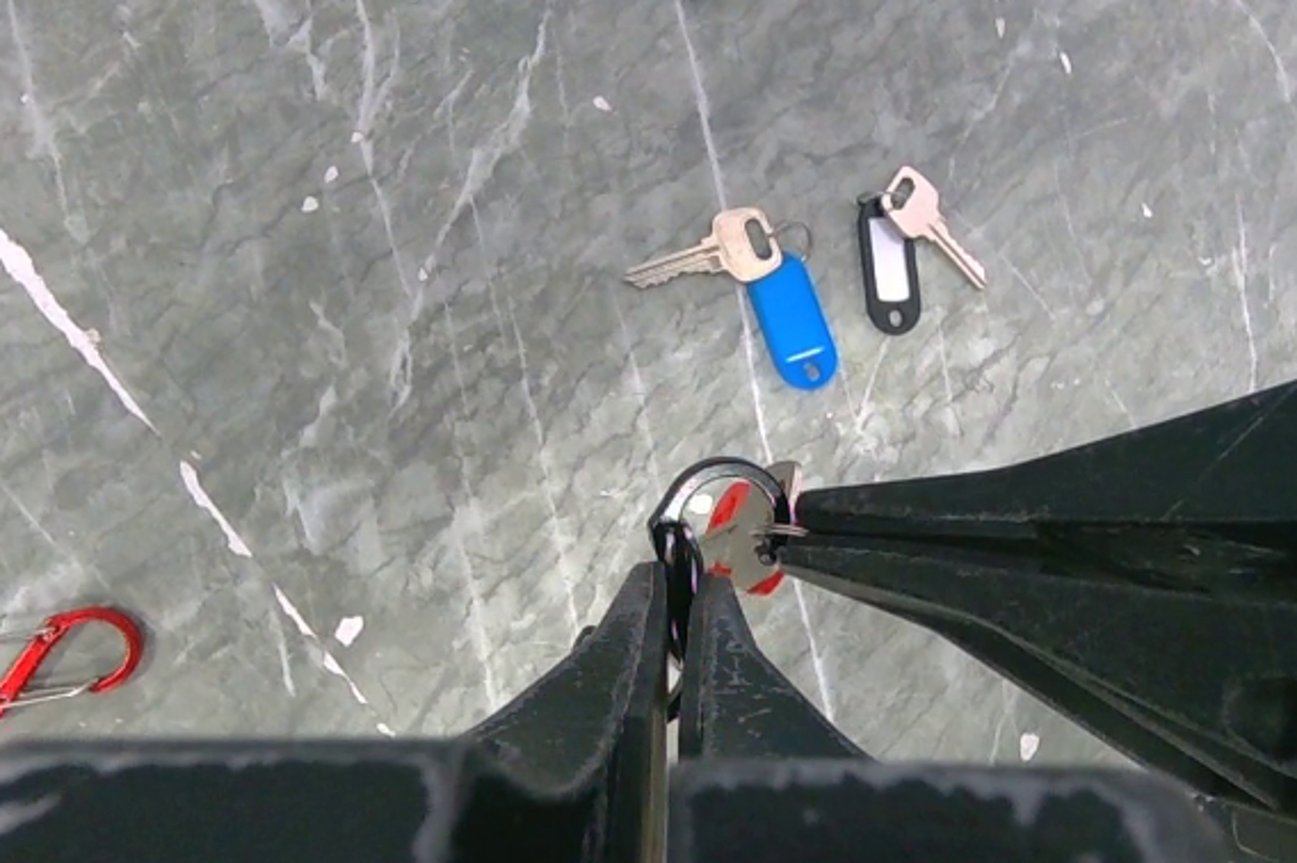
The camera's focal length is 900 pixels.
To increase the gap between the blue-tagged key at (786, 307) and the red carabiner clip by moving only the blue-tagged key at (786, 307), do I sweep it left or right in the image? Return JSON. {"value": "right"}
To hide the red carabiner clip, which half of the photo should you cover, the left or right? Return JSON. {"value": "left"}
